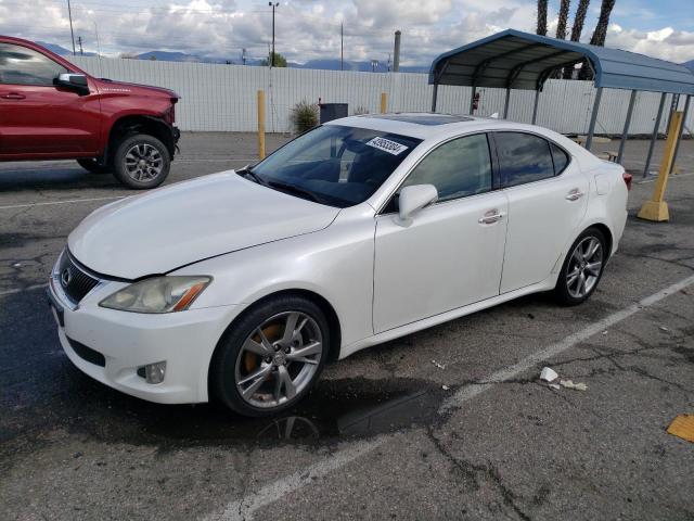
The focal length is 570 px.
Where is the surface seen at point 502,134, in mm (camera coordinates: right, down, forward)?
(1133, -920, 4129)

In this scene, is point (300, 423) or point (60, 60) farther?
point (60, 60)

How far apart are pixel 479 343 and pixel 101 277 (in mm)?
2584

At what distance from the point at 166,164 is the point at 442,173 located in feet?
20.5

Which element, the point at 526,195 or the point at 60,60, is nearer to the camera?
the point at 526,195

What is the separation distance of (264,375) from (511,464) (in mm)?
1322

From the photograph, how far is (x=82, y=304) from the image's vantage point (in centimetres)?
280

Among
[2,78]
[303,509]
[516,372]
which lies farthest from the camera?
[2,78]

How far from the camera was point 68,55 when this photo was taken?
19.8m

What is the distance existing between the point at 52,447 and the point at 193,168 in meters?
8.77

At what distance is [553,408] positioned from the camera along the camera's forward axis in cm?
330

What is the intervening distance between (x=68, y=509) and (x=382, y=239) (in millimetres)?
1996

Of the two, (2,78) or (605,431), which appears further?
(2,78)

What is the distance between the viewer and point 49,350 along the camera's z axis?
12.1 feet

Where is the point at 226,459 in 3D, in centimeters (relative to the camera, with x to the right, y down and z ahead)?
(-58, 96, 273)

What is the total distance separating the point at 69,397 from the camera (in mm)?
3182

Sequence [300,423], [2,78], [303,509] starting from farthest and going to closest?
[2,78] → [300,423] → [303,509]

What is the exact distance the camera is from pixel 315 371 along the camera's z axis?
3.19 metres

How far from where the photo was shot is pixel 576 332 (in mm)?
4363

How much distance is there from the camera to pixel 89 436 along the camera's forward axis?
2.86m

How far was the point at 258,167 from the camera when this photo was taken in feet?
14.0

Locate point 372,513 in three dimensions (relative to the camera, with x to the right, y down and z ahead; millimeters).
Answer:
(109, 1080, 2420)

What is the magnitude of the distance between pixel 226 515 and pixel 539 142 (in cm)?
347
